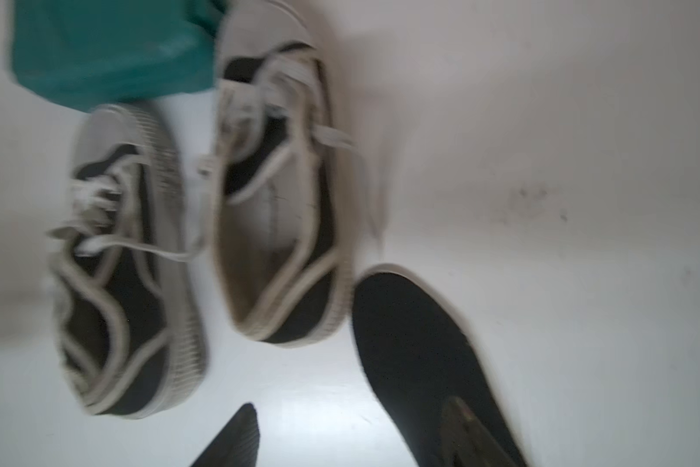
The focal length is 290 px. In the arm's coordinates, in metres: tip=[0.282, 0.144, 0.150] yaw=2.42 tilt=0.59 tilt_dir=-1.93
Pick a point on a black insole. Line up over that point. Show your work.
Black insole: pixel (416, 342)
Spot straight below the gripper: (383, 343)
Offset right in the image: about 0.025 m
Offset up in the image: about 0.002 m
Image right, in the arm's axes = (cos(yaw), sin(yaw)) = (cos(2.42), sin(2.42)) = (-0.751, 0.661)
Image up, in the arm's axes = (-sin(yaw), cos(yaw)) = (-0.661, -0.751)
Move = offset right * image right + offset up * image up = 0.025 * (-0.751, 0.661) + 0.002 * (-0.661, -0.751) = (-0.020, 0.015) m
Target = tip + move = (0.282, 0.144) + (-0.020, 0.015) = (0.262, 0.159) m
Length of the move = sqrt((-0.020)^2 + 0.015^2) = 0.025 m
Lined up to begin with (within 0.02 m)? 0.025 >= 0.02, so no
